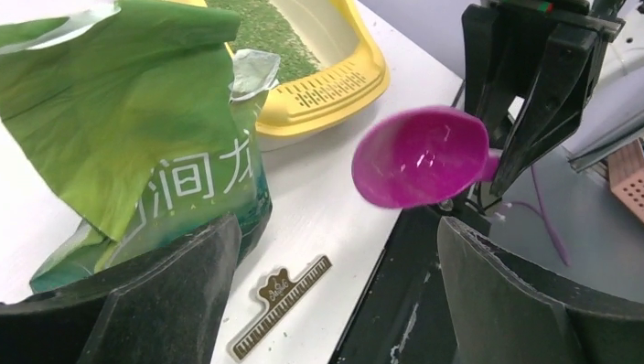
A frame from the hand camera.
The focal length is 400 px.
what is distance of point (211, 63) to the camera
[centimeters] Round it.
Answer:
24
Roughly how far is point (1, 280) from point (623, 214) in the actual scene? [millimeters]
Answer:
1013
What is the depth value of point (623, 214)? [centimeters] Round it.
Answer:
79
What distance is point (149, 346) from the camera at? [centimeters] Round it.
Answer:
9
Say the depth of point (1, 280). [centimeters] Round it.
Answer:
36
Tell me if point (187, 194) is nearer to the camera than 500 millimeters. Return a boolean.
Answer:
true
